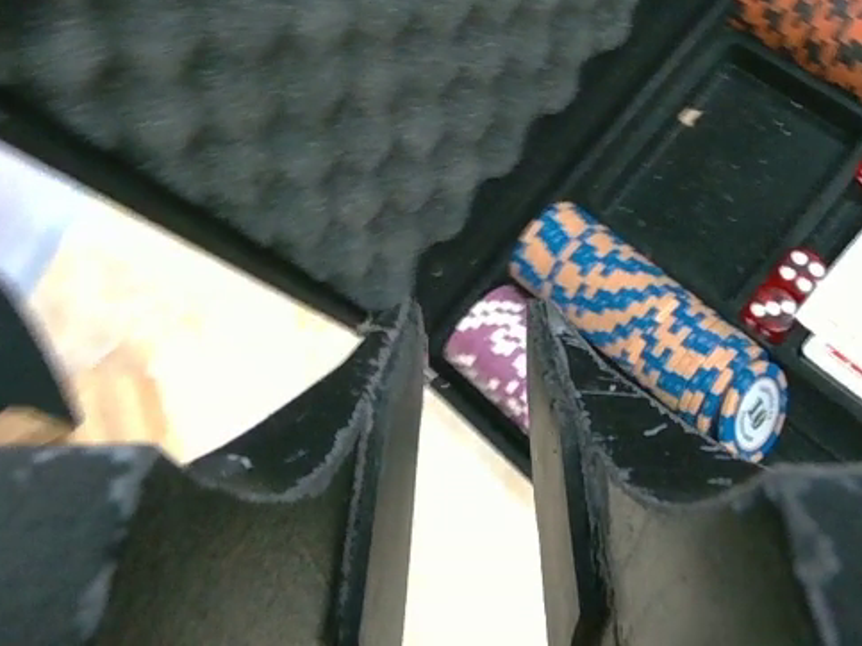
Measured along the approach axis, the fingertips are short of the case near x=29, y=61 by 2.1 in.
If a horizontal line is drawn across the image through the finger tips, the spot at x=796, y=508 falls below it.
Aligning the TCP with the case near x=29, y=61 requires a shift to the left.
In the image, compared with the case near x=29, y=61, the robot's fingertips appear lower.
